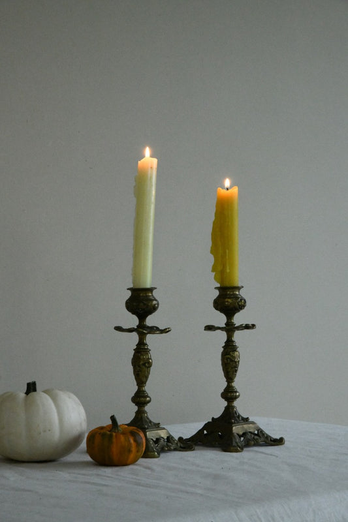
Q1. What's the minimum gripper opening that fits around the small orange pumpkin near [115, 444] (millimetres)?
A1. Around 68 mm

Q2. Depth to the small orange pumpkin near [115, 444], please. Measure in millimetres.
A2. Around 1101 mm

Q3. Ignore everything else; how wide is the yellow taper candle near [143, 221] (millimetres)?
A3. Around 22 mm

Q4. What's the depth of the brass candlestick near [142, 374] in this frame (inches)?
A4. Around 46.0 in

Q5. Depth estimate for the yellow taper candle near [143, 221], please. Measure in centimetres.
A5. Around 116.8 cm

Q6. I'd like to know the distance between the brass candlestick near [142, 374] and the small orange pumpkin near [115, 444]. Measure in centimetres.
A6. Around 10.3 cm

